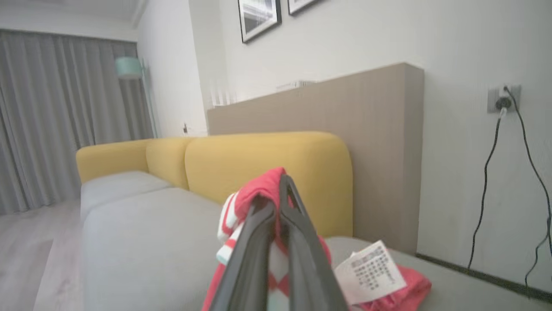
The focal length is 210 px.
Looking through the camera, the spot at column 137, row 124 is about 3152 millimetres away.
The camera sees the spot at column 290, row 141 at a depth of 784 millimetres.
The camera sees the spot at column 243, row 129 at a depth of 1438 millimetres.
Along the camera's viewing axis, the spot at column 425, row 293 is 384 millimetres out.
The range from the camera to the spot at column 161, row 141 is 1964 millimetres.
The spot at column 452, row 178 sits 872 millimetres from the camera.
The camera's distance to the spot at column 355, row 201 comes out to 922 millimetres.
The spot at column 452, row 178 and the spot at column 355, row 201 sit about 417 millimetres from each other.
